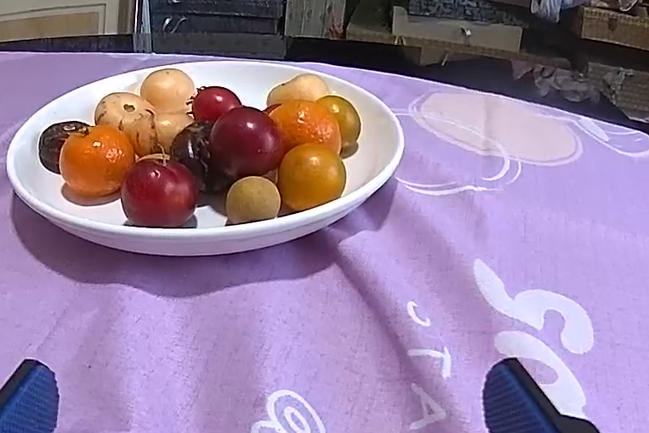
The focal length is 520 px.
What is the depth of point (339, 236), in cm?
27.0
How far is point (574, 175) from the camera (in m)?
0.359
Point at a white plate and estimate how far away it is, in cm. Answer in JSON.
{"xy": [152, 241], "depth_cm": 23.5}
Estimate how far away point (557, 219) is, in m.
0.307
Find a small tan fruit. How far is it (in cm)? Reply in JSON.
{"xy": [308, 84], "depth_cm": 36.2}
